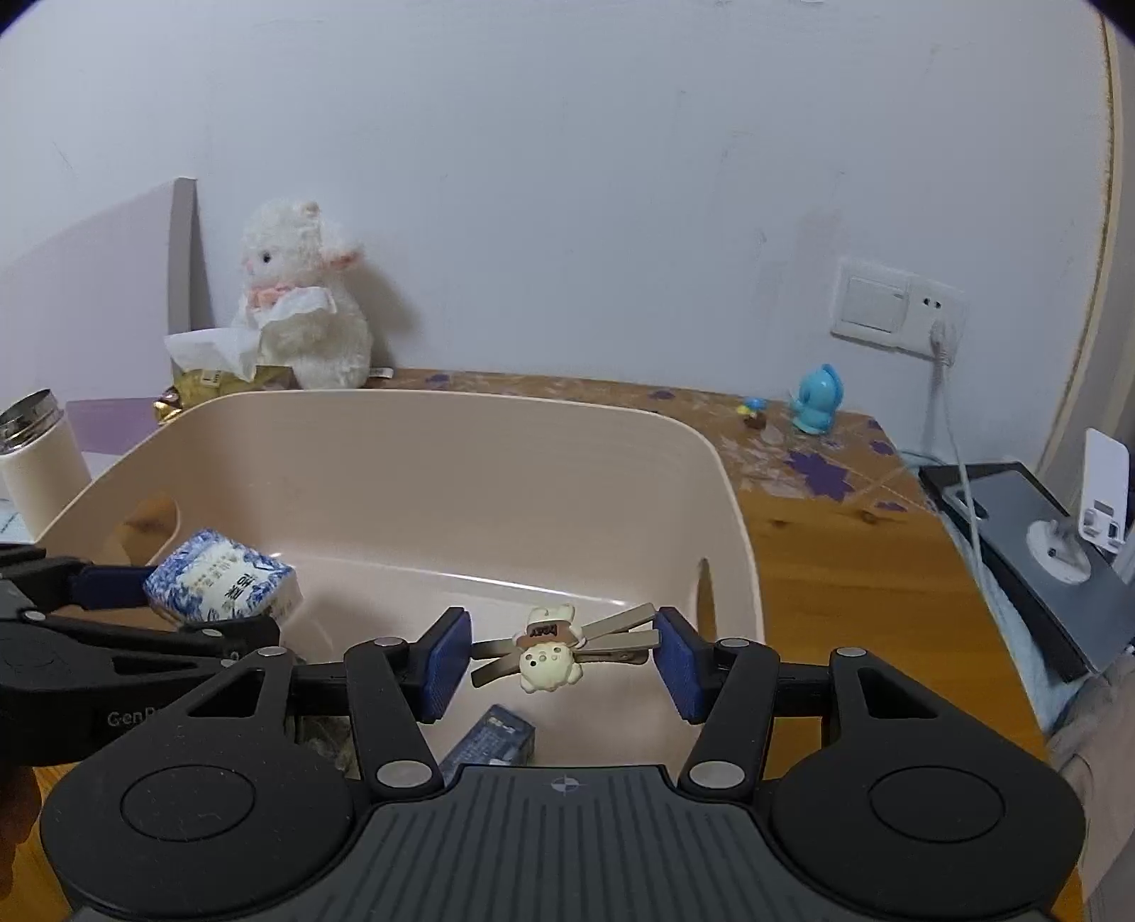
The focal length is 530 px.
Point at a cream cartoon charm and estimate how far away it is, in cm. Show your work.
Pixel: (553, 648)
Endpoints: (558, 606), (568, 684)
Apparent span = √((568 − 558)² + (684 − 606)²) = 79 px
True span ≈ 2.0 cm
Depth = focal length × true span / apparent span = 530 × 2.0 / 79 = 13.4 cm
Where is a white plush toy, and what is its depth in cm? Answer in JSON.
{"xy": [313, 328], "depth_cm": 43.6}
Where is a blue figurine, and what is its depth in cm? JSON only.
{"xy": [817, 401], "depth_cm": 45.0}
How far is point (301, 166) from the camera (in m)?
0.443
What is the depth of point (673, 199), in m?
0.436
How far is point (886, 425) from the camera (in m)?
0.527
